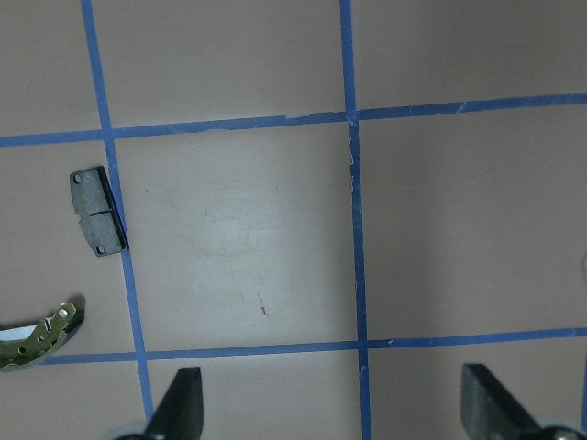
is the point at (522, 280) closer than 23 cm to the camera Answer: nope
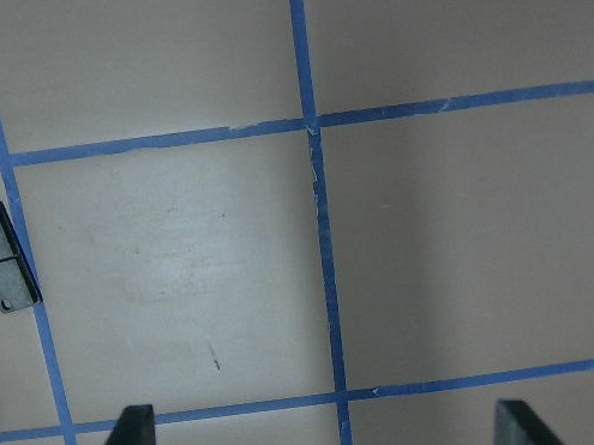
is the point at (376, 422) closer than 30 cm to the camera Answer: nope
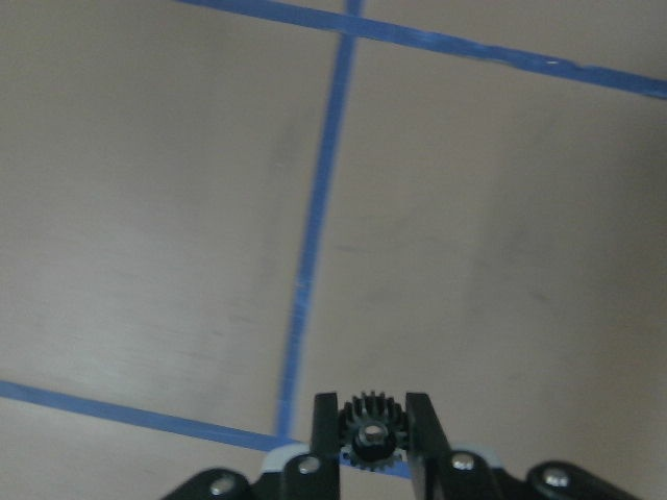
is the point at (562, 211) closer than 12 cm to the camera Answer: nope
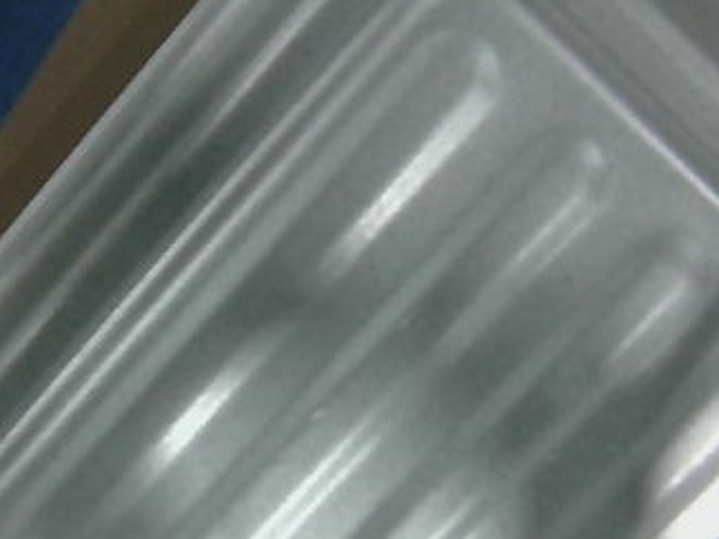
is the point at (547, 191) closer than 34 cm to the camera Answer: yep
